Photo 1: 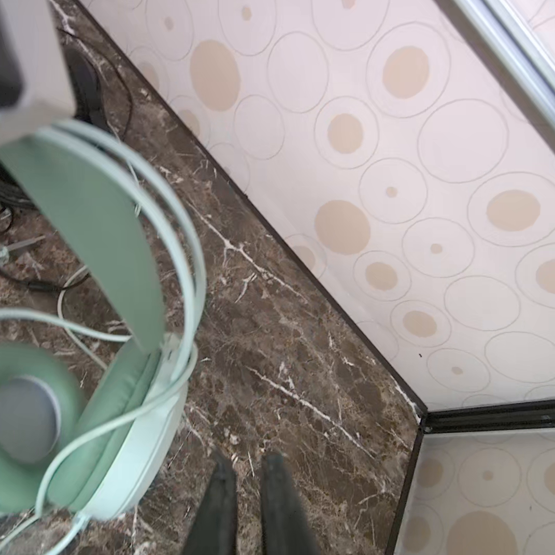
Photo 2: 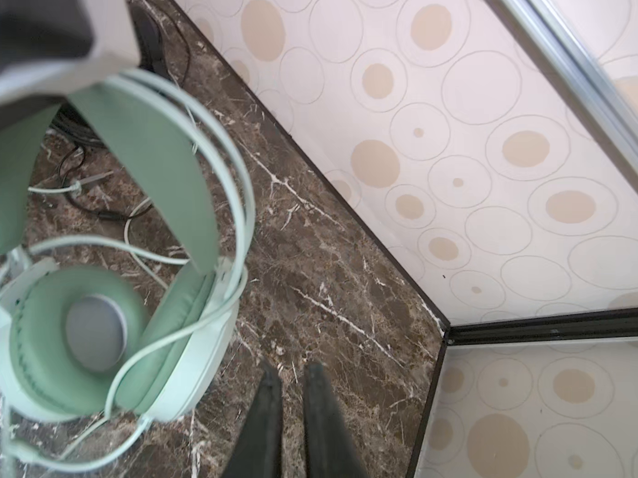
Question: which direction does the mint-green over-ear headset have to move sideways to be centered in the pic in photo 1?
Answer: Right

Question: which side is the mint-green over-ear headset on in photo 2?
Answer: Left

